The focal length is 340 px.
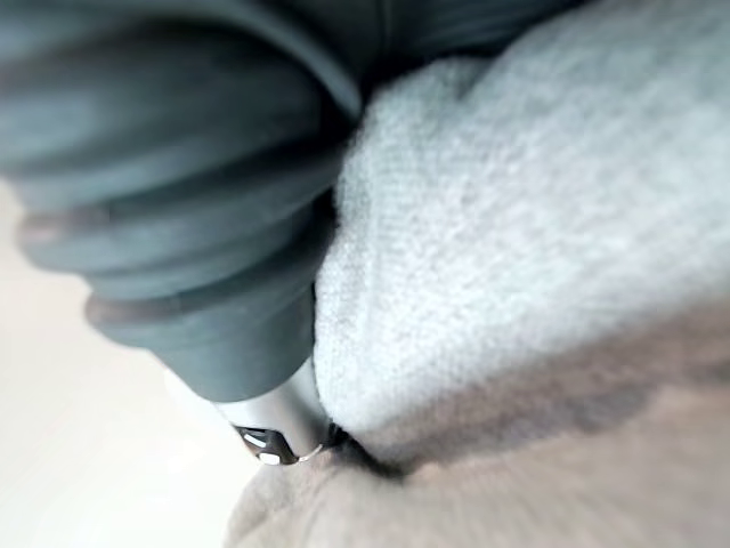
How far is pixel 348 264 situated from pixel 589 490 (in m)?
0.04

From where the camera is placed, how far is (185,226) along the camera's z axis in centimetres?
4.0

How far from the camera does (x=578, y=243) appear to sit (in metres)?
0.04

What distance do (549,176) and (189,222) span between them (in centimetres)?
4.2

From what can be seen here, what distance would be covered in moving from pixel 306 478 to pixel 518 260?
0.214ft

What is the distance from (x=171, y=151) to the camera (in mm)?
37

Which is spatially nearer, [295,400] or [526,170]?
[526,170]

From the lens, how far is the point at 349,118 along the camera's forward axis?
0.151 feet

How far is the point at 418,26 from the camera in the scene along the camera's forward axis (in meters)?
0.04

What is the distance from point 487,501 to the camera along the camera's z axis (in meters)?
0.04

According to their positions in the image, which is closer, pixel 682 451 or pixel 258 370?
pixel 682 451

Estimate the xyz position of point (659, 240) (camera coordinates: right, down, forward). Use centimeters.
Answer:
(3.1, -0.5, 3.5)

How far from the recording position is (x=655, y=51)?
0.04 m

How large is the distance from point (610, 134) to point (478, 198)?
0.58 inches

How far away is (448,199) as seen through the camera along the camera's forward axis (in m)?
0.05

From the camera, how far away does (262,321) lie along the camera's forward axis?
0.05m

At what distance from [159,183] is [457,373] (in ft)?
0.15

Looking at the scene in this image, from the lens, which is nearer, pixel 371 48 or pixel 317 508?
pixel 371 48

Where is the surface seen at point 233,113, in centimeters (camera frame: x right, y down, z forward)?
(-1.3, -1.9, 3.7)

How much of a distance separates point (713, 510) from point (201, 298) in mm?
62

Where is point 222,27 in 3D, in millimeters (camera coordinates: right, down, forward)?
(-13, -26, 34)
